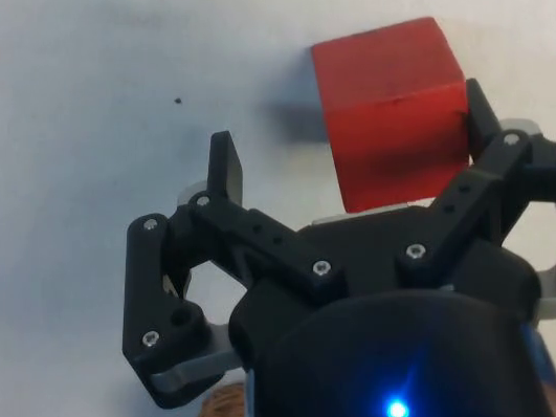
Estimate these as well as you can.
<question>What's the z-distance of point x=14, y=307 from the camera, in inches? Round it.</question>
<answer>14 in</answer>
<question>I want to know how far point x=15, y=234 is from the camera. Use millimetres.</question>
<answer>313 mm</answer>
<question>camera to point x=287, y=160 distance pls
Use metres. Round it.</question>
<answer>0.29 m</answer>
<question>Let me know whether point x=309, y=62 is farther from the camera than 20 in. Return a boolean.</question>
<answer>False</answer>
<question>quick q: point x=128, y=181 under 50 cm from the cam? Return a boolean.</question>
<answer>True</answer>
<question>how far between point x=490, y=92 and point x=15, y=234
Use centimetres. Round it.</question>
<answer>23 cm</answer>
